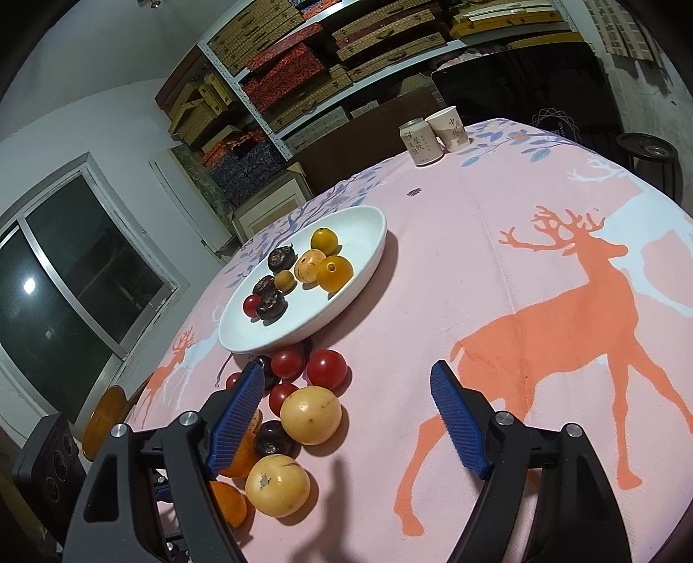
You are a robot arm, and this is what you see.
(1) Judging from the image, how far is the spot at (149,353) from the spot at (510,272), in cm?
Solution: Best guess: 154.6cm.
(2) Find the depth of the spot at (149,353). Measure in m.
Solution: Close to 1.113m.
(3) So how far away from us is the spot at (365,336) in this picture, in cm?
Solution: It's about 22.1cm away.
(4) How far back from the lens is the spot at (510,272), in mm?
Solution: It's roughly 178mm from the lens.
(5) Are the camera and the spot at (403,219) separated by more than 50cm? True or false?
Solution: False.
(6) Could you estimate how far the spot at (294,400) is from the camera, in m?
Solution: 0.160m.
